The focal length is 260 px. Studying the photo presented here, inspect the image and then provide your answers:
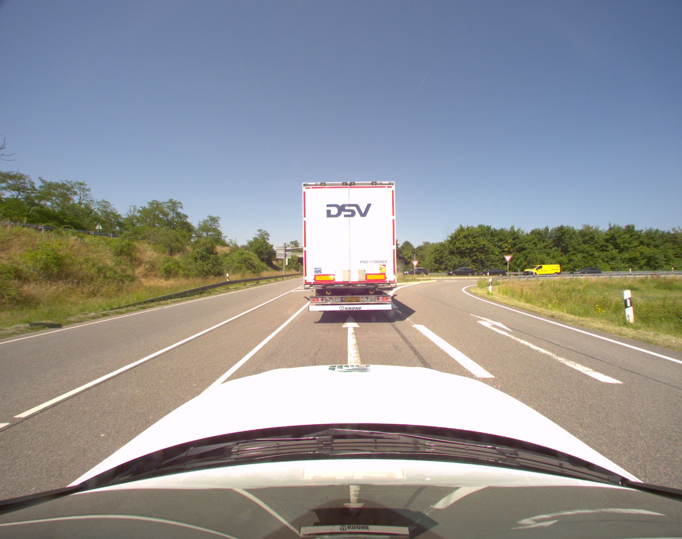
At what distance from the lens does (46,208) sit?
2576 cm

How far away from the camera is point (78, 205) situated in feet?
113

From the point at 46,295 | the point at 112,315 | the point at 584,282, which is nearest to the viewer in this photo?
the point at 112,315

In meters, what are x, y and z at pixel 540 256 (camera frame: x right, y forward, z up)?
(37.53, 49.24, 2.19)

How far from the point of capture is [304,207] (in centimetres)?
710

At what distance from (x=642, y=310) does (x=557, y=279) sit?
24.6 m

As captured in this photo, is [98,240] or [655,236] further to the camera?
[655,236]

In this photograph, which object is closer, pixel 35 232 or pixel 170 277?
pixel 35 232

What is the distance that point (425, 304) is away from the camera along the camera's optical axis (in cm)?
1101

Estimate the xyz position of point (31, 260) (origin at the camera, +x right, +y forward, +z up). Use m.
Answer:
(-15.37, 12.46, 0.38)

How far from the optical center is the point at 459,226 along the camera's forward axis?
55225mm

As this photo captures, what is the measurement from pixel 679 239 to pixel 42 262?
3676 inches

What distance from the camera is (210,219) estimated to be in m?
79.5

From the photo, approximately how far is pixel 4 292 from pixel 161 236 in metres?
20.0

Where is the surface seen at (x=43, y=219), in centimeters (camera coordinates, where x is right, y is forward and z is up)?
(-3108, 2625, 492)

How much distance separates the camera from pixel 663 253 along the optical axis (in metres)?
50.1

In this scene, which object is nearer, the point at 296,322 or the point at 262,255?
the point at 296,322

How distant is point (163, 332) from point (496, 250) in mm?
56623

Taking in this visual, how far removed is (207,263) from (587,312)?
30000 mm

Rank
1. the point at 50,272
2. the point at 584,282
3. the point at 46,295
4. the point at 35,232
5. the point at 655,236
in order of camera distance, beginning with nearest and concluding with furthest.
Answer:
the point at 46,295, the point at 50,272, the point at 35,232, the point at 584,282, the point at 655,236

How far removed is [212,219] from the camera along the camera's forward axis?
7882 centimetres

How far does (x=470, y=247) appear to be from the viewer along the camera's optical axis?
50.1 meters

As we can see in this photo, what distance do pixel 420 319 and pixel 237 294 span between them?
1287 cm
